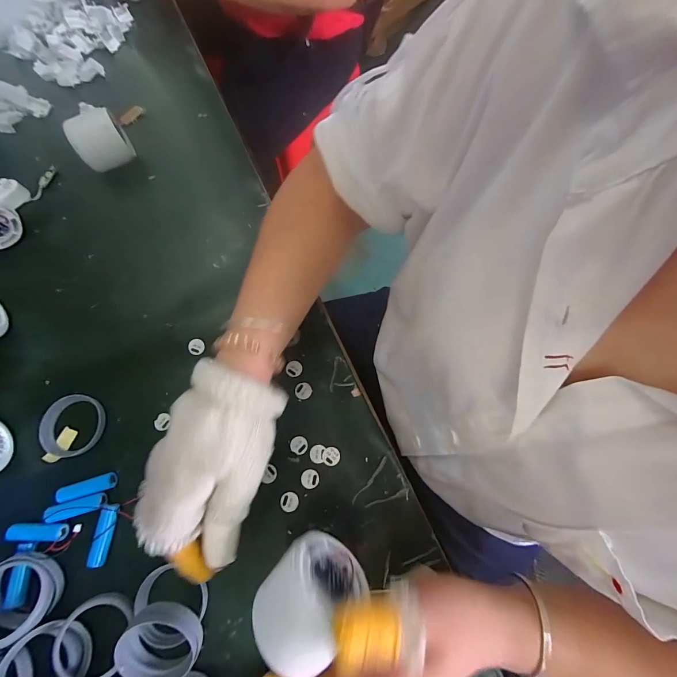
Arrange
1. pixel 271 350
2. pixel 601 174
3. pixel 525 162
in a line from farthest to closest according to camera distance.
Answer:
pixel 271 350 > pixel 525 162 > pixel 601 174

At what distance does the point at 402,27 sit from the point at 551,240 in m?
1.710

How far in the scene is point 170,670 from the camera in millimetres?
268

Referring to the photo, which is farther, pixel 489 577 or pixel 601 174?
pixel 489 577

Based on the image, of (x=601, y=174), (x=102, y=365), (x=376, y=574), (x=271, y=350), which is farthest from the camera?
(x=102, y=365)

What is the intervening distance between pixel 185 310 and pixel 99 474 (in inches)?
7.11

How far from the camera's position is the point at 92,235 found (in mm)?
410

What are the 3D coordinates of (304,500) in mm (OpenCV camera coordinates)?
(-32, 151, 311)

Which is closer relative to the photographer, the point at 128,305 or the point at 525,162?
the point at 525,162

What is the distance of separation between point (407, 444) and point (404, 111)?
0.291m

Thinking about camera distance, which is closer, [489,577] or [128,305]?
[128,305]

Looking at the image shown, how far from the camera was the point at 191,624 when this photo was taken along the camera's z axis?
0.881 ft

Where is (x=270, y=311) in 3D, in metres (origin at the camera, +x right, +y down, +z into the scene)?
(-0.053, -0.021, 0.258)

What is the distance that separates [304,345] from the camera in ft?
1.170

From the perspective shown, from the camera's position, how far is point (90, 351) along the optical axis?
0.362m

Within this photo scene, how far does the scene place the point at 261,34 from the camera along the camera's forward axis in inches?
23.97

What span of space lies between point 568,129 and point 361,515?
309 millimetres

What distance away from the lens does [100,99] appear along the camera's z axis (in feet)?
1.553

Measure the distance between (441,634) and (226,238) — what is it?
0.400 m

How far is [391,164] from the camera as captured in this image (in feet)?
0.723

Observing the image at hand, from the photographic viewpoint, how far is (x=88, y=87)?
47.2cm

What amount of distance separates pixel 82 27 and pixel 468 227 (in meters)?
0.668

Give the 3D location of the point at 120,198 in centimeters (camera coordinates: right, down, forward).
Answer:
(-27.8, -17.8, 42.7)
